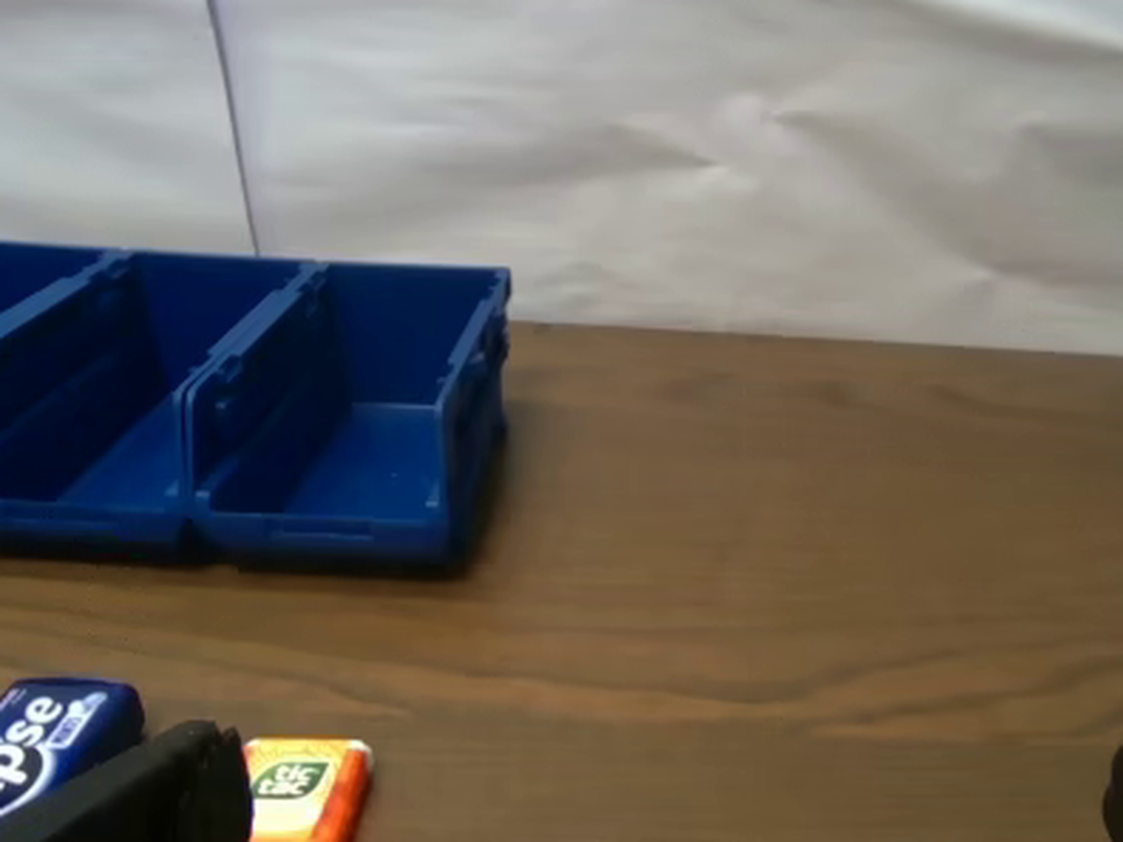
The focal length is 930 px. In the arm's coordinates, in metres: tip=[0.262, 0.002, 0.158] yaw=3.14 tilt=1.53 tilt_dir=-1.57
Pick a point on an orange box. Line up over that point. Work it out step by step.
Orange box: pixel (310, 775)
Where the gripper would land: below the image
Offset right in the image ≈ -0.106 m
Offset up in the image ≈ 0.113 m
Image right, in the arm's axes = (cos(yaw), sin(yaw)) = (cos(3.14), sin(3.14)) = (-1.000, 0.002)
Image up, in the arm's axes = (-sin(yaw), cos(yaw)) = (-0.002, -1.000)
Move = offset right × image right + offset up × image up = -0.106 × (-1.000, 0.002) + 0.113 × (-0.002, -1.000) = (0.106, -0.113) m
Goal = tip + move = (0.262, 0.002) + (0.106, -0.113) = (0.368, -0.111) m
Distance to move = √(0.106² + (-0.113)²) = 0.155 m
Lined up before moving (within 0.02 m)? 0.155 ≥ 0.02, so no
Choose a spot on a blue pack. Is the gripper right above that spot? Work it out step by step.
Blue pack: pixel (63, 721)
Where the gripper would land: below the image
Offset right in the image ≈ -0.182 m
Offset up in the image ≈ 0.121 m
Image right, in the arm's axes = (cos(yaw), sin(yaw)) = (cos(3.14), sin(3.14)) = (-1.000, 0.002)
Image up, in the arm's axes = (-sin(yaw), cos(yaw)) = (-0.002, -1.000)
Move = offset right × image right + offset up × image up = -0.182 × (-1.000, 0.002) + 0.121 × (-0.002, -1.000) = (0.182, -0.121) m
Goal = tip + move = (0.262, 0.002) + (0.182, -0.121) = (0.444, -0.119) m
Distance to move = √(0.182² + (-0.121)²) = 0.219 m
Lined up (within 0.02 m)? 0.219 ≥ 0.02, so no
